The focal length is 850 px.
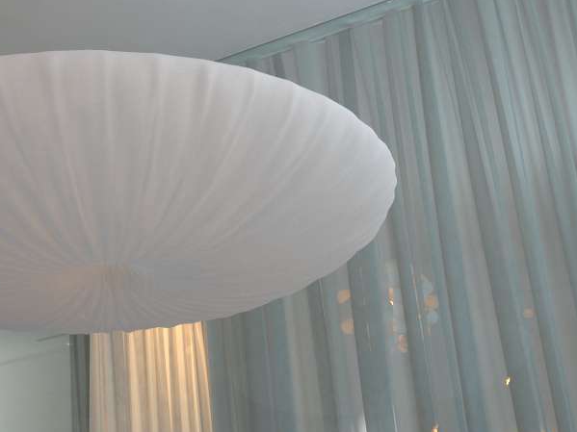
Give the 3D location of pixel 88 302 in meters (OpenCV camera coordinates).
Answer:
(-0.52, 0.23, 2.20)

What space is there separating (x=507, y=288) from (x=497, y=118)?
619 mm

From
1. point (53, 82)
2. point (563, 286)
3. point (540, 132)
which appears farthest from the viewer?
point (540, 132)

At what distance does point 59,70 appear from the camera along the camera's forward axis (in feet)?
4.85

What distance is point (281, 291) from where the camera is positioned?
7.65ft

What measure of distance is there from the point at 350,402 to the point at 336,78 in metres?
1.27

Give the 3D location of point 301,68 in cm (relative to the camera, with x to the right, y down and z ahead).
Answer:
(5, -58, 347)

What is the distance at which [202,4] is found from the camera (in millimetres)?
3301

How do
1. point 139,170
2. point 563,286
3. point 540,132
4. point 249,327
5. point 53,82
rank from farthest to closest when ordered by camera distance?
point 249,327 > point 540,132 > point 563,286 > point 139,170 > point 53,82

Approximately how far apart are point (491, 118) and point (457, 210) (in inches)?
13.8

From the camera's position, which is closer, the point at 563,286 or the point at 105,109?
the point at 105,109

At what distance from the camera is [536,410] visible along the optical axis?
2698mm

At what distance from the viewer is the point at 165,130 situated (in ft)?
5.13

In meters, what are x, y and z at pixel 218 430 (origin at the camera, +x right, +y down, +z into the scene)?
(-0.26, 0.80, 3.12)

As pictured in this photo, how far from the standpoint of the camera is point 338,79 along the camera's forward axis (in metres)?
3.39

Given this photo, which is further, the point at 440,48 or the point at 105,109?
the point at 440,48

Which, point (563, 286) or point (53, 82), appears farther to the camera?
point (563, 286)

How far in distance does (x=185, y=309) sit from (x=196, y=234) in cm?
54

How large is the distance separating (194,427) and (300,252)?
1363mm

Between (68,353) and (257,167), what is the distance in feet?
6.91

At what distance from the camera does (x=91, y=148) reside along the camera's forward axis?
1559 millimetres

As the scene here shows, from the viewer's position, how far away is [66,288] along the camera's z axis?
212 cm

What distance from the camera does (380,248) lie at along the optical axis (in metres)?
3.09
